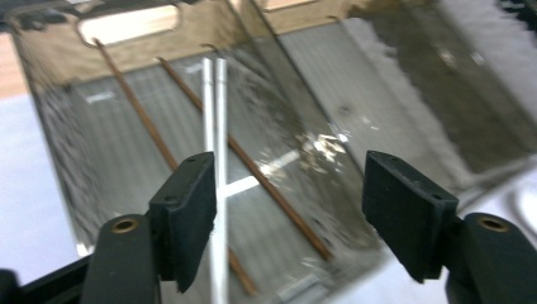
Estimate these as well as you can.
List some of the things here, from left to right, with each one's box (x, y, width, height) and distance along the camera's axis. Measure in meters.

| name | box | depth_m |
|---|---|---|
| clear plastic bin | [9, 0, 528, 303] | 0.308 |
| white stick | [203, 58, 11, 93] | 0.269 |

